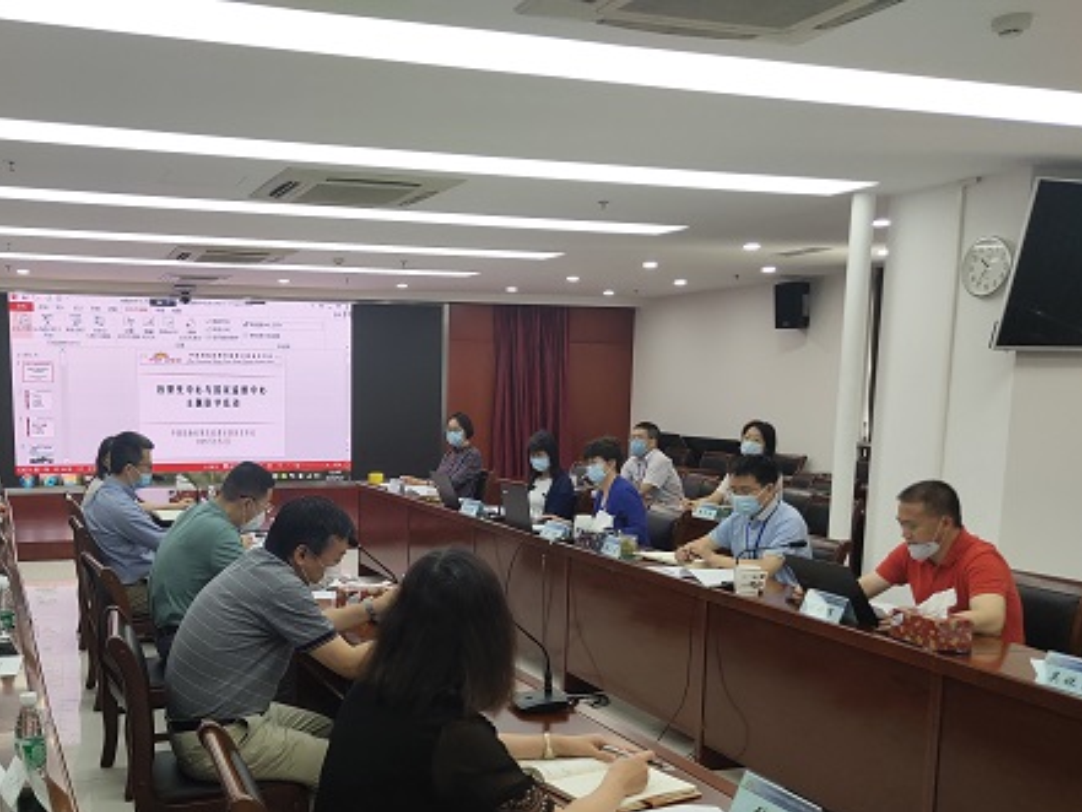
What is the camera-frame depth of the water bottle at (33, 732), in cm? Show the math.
Opposite edges: (26, 691), (33, 770)
Physical span parallel to the image plane ≈ 15.5 cm
Apparent span = √((33 - 26)² + (770 - 691)²) = 79 px
Focal length ≈ 1270 px
Distance from the camera = focal length · physical span / apparent span = 1270 · 15.5 / 79 = 249.2 cm
